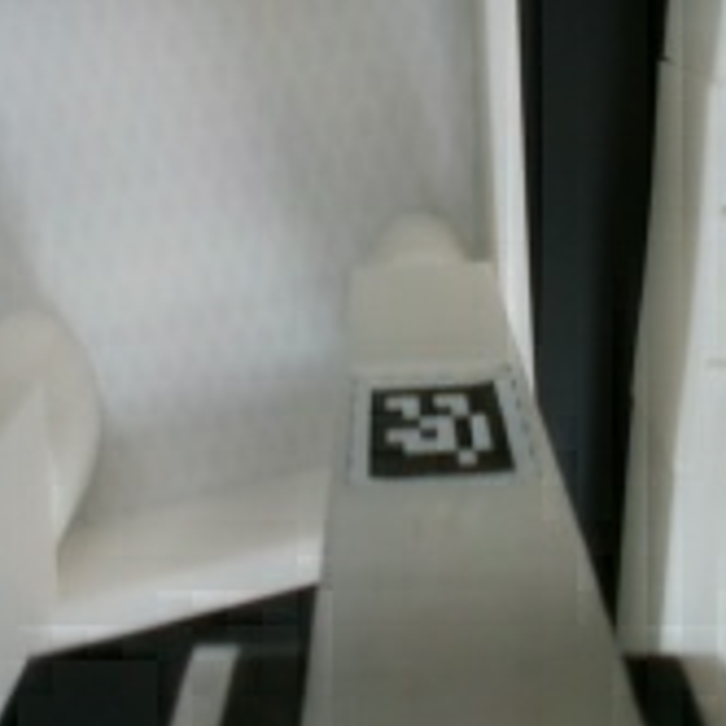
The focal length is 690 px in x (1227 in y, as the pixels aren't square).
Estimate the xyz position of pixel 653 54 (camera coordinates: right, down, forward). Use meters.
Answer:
(0.073, -0.044, 0.169)

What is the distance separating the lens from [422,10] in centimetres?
16.9

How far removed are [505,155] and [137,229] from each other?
0.311ft

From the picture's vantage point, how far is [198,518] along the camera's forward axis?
0.616 ft

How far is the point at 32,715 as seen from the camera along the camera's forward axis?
8.33 inches

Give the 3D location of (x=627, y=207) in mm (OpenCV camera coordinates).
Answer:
(69, -23, 177)

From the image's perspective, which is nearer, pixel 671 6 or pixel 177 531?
pixel 671 6

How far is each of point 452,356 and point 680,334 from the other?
0.08 meters

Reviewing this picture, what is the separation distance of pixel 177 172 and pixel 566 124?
3.92 inches

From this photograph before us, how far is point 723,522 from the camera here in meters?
0.16

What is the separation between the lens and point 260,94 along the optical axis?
0.17 meters

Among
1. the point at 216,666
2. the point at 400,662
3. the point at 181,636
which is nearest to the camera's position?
the point at 400,662

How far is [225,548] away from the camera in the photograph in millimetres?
174

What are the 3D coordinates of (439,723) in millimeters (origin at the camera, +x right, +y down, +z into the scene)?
(7, 18, 61)

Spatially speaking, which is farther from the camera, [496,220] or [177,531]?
[177,531]

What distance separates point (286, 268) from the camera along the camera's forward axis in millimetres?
182

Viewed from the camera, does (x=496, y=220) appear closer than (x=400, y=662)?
No

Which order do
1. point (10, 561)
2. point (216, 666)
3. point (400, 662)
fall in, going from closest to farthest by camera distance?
point (400, 662) < point (216, 666) < point (10, 561)

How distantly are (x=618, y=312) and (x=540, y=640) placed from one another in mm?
129

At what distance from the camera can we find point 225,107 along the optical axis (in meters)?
0.17

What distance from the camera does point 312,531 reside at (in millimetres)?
171

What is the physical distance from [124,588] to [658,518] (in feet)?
0.43
